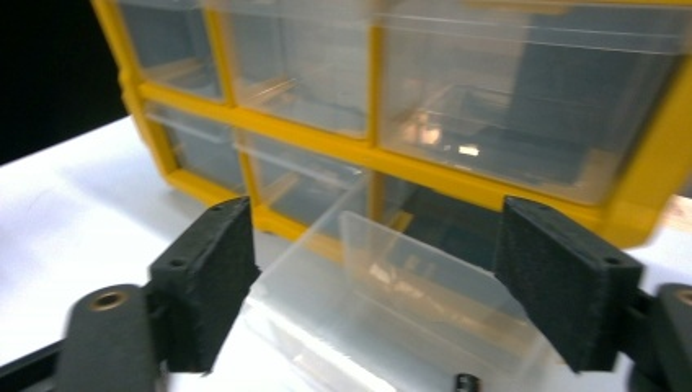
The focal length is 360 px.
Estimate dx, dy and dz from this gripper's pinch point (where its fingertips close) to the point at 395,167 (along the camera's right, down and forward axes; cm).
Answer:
(2.0, -2.2, 8.9)

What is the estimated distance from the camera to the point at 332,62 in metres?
0.198

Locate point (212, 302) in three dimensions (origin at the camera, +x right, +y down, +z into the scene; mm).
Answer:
(-28, 23, 74)

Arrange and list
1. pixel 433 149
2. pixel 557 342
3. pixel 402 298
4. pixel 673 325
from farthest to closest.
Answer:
1. pixel 402 298
2. pixel 433 149
3. pixel 557 342
4. pixel 673 325

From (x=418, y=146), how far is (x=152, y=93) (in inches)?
9.79

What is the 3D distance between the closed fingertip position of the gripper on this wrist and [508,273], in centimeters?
4.2

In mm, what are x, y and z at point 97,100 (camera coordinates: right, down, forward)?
(-520, -199, 738)

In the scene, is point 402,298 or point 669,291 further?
point 402,298

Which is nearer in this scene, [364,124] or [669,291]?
[669,291]

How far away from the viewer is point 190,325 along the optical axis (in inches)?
2.67

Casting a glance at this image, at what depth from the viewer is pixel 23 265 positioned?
0.313 metres

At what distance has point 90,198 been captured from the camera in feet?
1.268

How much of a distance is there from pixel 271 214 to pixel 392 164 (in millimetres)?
148

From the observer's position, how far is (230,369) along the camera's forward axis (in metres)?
0.227

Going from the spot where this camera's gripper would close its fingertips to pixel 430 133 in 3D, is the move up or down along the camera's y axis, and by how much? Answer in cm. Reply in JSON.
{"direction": "up", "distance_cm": 3.9}

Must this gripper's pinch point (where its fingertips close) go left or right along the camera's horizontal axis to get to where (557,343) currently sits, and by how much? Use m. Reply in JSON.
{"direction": "right", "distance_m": 0.038}

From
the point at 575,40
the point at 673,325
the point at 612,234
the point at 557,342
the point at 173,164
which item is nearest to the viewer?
the point at 673,325

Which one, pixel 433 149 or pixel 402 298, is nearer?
pixel 433 149

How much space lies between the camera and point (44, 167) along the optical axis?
1.448 ft

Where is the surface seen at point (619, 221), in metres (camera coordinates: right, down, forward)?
(0.113, 0.011, 0.145)

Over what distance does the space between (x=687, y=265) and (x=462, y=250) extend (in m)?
0.177

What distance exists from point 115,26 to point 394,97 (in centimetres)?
25.1

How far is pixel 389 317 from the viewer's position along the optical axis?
25.0 centimetres

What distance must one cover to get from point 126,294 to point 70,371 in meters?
0.017

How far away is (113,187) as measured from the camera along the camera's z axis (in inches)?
15.80

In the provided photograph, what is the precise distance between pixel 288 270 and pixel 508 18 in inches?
5.53

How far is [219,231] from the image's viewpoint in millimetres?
80
